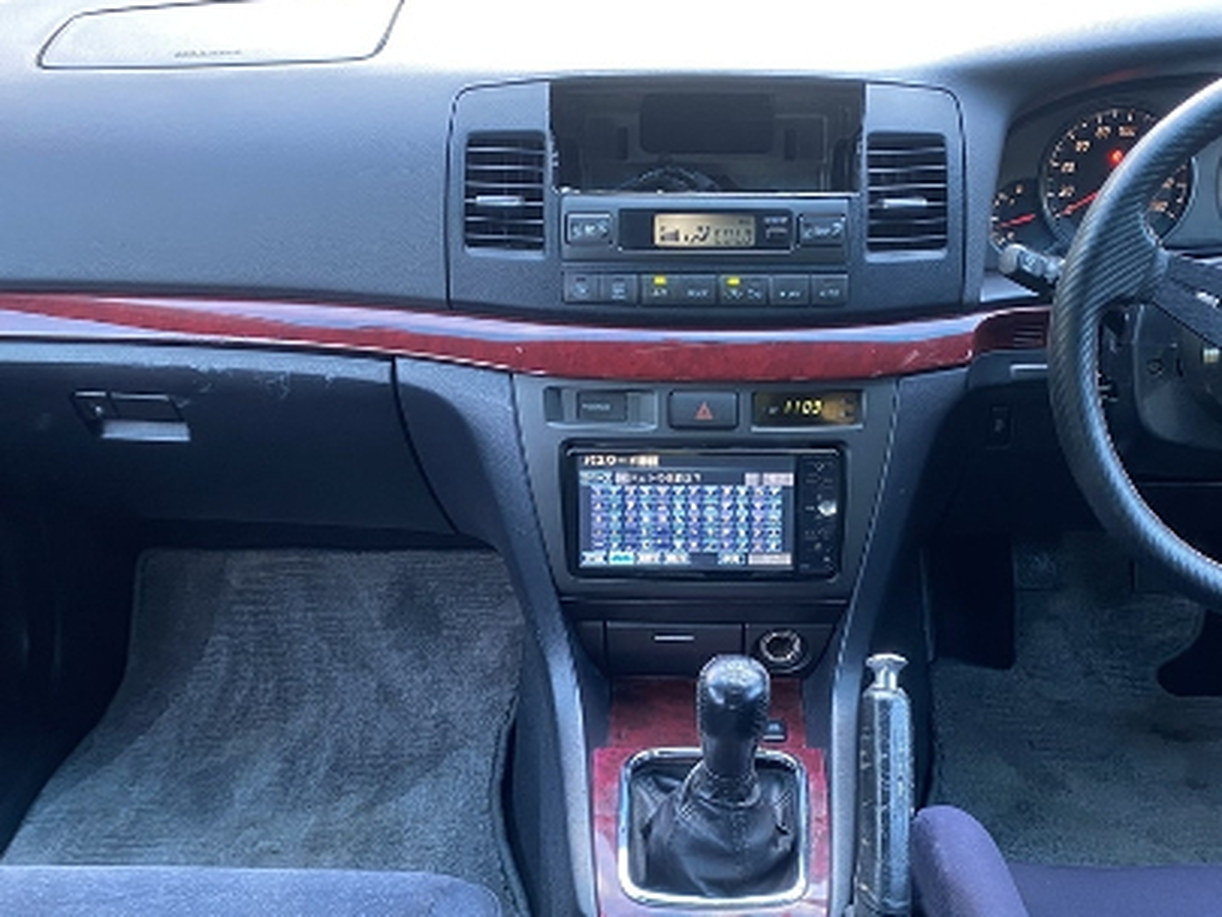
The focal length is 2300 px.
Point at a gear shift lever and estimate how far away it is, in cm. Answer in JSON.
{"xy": [725, 800], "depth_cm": 152.2}
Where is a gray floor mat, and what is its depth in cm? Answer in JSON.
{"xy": [303, 722], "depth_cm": 197.4}
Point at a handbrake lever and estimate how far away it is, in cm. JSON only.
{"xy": [882, 837], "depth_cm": 131.6}
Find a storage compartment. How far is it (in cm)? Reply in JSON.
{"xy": [149, 426], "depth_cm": 169.3}
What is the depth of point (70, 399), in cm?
165.8
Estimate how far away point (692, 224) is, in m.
1.494
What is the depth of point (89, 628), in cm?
197.4
